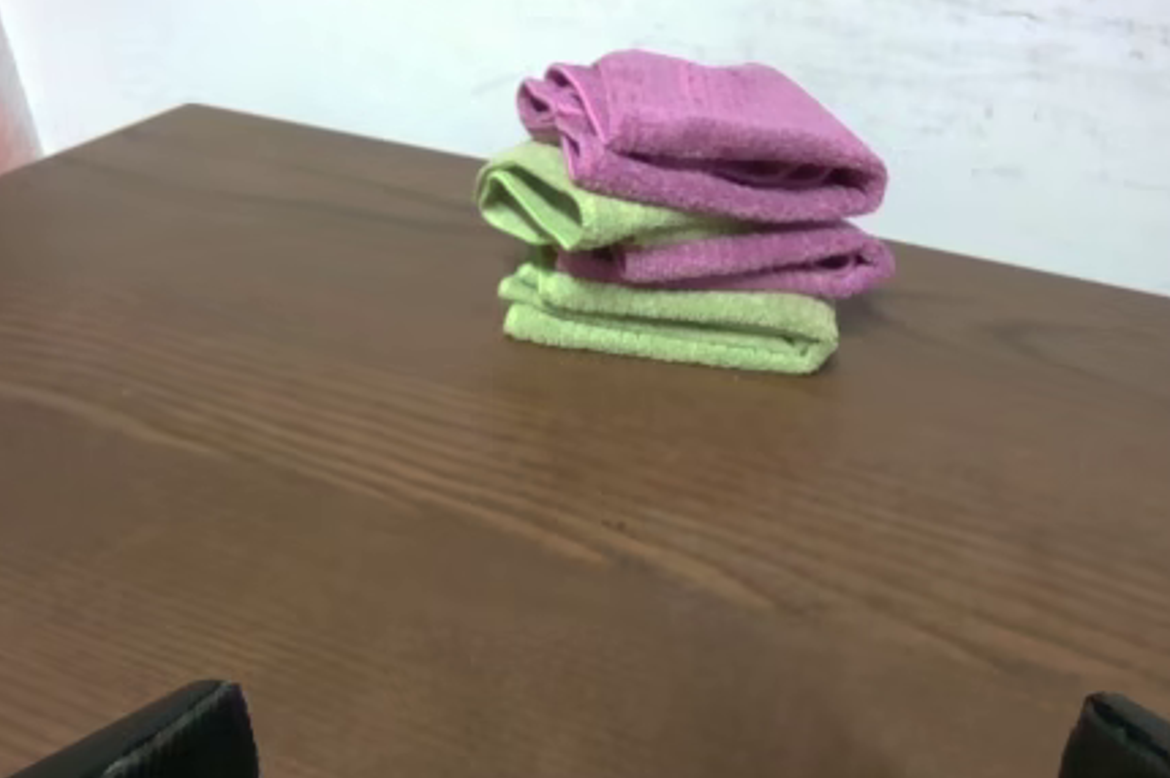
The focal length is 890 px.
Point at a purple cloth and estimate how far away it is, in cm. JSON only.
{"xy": [695, 137], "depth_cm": 36.9}
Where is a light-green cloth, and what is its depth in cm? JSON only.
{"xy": [757, 333], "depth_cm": 42.7}
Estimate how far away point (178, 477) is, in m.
0.338
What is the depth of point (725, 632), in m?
0.300
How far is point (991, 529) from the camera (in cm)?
35.6
